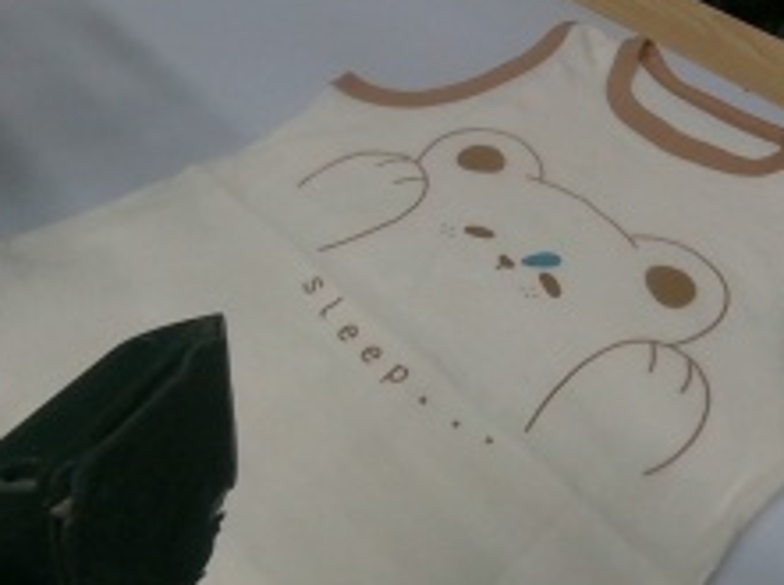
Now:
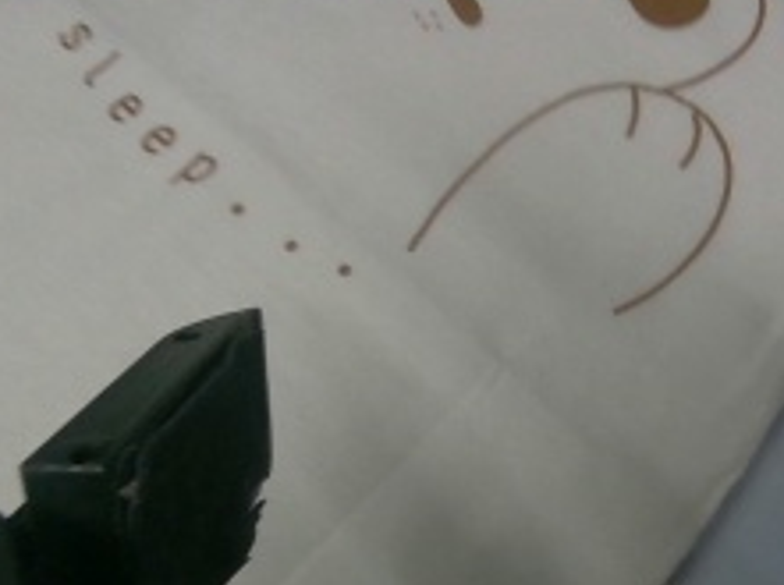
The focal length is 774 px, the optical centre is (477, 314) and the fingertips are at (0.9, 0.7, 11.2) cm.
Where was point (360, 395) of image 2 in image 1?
[499, 514]
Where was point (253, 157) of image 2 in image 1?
[430, 369]
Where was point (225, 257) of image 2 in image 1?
[416, 428]
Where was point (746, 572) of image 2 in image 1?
out of view
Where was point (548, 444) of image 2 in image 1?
[609, 546]
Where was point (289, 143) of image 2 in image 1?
[450, 362]
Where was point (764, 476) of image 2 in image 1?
[730, 569]
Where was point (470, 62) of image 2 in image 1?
[555, 319]
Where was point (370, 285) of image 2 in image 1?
[504, 450]
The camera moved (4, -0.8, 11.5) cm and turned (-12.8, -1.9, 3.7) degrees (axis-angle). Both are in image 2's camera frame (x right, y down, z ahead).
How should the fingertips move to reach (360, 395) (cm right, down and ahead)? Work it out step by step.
Match in image 1: (499, 514)
Lens distortion: small
Corrected for the turn = (499, 514) rotated by (12.8, 1.9, -3.7) degrees = (531, 335)
Shift in x = 531 - 360 = 171 px
Pixels from centre = 531 - 477 = 54 px
Depth = (focal length × move right - pixels from centre × move ahead) / shift = (774 × 4 - 54 × 11.5) / 171 = (3096 - 621) / 171 = 2475 / 171 = 14.5 cm
Right of the camera = (x - centre x) × depth / focal length = (360 - 477) × 14.5 / 774 = -2.2 cm
Down from the camera = (y - centre y) × depth / focal length = (395 - 314) × 14.5 / 774 = 1.5 cm
From the fingertips = (right, down, depth) - fingertips = (-2.2, 1.5, 14.5) - (0.9, 0.7, 11.2) = (-3.1, 0.8, 3.3) cm
Between the fingers? no
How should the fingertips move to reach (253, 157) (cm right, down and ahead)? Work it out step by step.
Match in image 1: (430, 369)
Lens distortion: small
Corrected for the turn = (430, 369) rotated by (12.8, 1.9, -3.7) degrees = (454, 197)
Shift in x = 454 - 253 = 201 px
Pixels from centre = 454 - 477 = -23 px
Depth = (focal length × move right - pixels from centre × move ahead) / shift = (774 × 4 - (-23) × 11.5) / 201 = (3096 - (-264.5)) / 201 = 3360.5 / 201 = 16.7 cm
Right of the camera = (x - centre x) × depth / focal length = (253 - 477) × 16.7 / 774 = -4.8 cm
Down from the camera = (y - centre y) × depth / focal length = (157 - 314) × 16.7 / 774 = -3.4 cm
From the fingertips = (right, down, depth) - fingertips = (-4.8, -3.4, 16.7) - (0.9, 0.7, 11.2) = (-5.7, -4.1, 5.5) cm
Between the fingers? no
